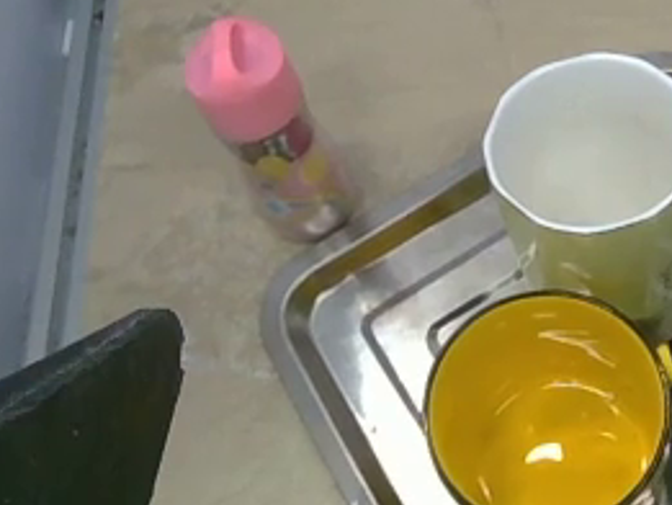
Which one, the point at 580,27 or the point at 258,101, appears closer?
the point at 258,101

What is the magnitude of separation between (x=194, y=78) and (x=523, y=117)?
134 mm

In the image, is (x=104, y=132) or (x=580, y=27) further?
(x=104, y=132)

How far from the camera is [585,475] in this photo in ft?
1.37

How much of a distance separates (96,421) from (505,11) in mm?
464

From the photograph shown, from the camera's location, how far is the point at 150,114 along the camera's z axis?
22.92 inches

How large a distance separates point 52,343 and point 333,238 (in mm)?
148

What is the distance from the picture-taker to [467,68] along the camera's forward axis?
0.54m

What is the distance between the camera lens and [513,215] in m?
0.38

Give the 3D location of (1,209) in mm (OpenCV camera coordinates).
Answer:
(-175, -24, 577)

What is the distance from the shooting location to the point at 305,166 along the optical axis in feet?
1.52

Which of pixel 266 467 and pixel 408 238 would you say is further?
pixel 408 238

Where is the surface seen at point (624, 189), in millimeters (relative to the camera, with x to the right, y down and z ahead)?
(116, -25, 394)

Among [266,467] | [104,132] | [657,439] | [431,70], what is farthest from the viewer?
[104,132]

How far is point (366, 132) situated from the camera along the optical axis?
1.755 feet

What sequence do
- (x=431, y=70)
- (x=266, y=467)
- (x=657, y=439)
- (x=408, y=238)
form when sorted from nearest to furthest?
(x=657, y=439) < (x=266, y=467) < (x=408, y=238) < (x=431, y=70)

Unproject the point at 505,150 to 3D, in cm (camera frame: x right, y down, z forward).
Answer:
(6.7, -4.0, 39.0)

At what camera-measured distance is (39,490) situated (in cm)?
11.4

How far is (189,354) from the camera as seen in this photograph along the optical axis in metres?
0.50

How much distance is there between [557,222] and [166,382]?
270mm

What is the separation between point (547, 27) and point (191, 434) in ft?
0.91

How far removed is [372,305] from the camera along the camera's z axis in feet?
1.59

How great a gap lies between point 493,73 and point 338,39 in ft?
0.31
